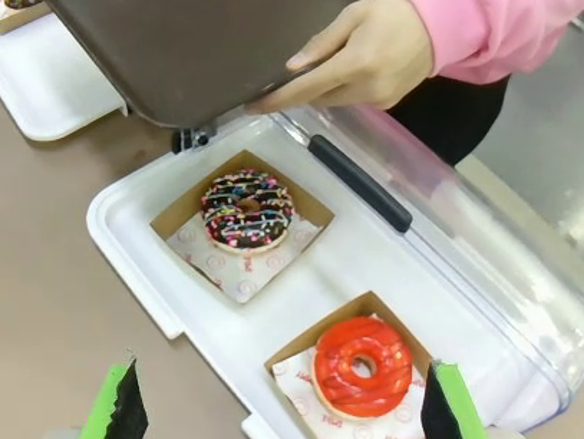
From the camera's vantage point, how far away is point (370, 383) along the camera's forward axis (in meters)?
0.437

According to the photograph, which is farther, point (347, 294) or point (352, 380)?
point (347, 294)

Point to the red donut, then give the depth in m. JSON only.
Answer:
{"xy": [360, 366], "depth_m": 0.451}

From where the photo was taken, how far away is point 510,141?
6.605 feet

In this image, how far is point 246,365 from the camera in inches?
18.19

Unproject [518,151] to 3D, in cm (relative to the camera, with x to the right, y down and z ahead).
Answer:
(93.2, -28.2, 198.9)

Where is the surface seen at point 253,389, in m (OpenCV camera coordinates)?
(-0.034, 0.152, 0.447)

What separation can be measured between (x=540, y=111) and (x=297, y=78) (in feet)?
7.014

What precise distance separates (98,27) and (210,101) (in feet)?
0.504

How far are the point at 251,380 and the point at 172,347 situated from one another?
8.1 cm

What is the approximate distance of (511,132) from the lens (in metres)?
2.046

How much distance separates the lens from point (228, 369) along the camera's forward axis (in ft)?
1.486

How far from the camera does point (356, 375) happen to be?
442mm

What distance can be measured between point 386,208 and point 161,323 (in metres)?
0.258

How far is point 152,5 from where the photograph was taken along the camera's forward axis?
1.519ft

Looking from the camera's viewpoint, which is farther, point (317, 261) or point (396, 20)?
point (317, 261)

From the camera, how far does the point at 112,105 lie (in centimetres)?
59.9

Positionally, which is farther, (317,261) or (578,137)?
(578,137)
